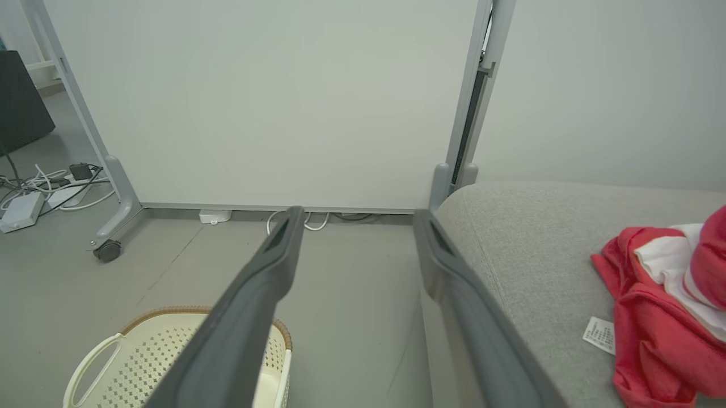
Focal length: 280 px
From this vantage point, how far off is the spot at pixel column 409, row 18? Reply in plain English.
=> Seen from the camera, the spot at pixel column 409, row 18 lies at a depth of 583 mm.
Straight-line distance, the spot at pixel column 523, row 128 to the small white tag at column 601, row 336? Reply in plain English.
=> Taking depth into account, the spot at pixel column 523, row 128 and the small white tag at column 601, row 336 are 609 mm apart.
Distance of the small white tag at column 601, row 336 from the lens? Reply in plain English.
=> The small white tag at column 601, row 336 sits 232 mm from the camera.
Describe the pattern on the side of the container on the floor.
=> It is covered in rows of small round holes.
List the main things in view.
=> Basket, white board on wheels, grey seat, red and white fabric, cables, power strip, gripper fingers
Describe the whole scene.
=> A gripper points into a room with a grey floor, where a cream perforated basket sits below a large white board on a wheeled frame. On the right, red and white fabric lies on a grey upholstered seat. Cables and a power strip are on the floor at the left.
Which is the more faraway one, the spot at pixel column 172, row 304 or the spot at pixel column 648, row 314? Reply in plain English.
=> Depth comparison of the spot at pixel column 172, row 304 and the spot at pixel column 648, row 314: the farther is the spot at pixel column 172, row 304.
